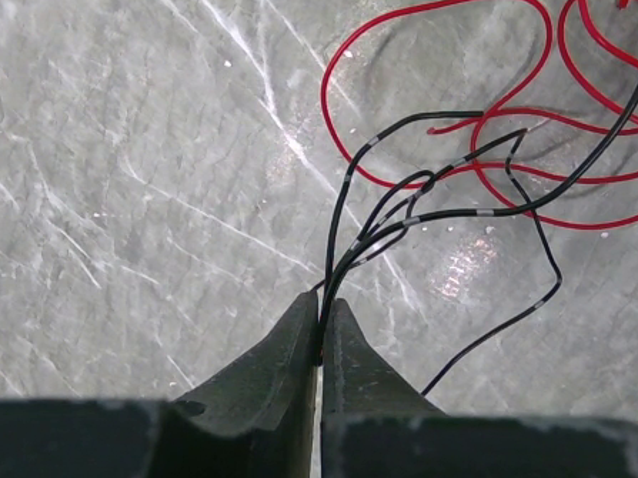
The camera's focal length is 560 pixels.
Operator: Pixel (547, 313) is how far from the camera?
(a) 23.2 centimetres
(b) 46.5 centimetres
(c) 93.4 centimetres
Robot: (a) 23.2 centimetres
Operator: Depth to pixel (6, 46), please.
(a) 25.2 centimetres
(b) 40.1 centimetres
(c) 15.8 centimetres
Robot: (a) 25.2 centimetres
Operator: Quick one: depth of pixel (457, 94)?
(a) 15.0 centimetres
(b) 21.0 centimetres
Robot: (b) 21.0 centimetres
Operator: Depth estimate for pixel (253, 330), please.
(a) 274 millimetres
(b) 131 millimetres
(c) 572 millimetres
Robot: (a) 274 millimetres
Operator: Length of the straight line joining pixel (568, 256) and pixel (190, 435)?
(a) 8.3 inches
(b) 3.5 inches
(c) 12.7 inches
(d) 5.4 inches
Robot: (a) 8.3 inches
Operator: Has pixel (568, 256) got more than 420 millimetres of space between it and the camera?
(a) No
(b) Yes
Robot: (a) No
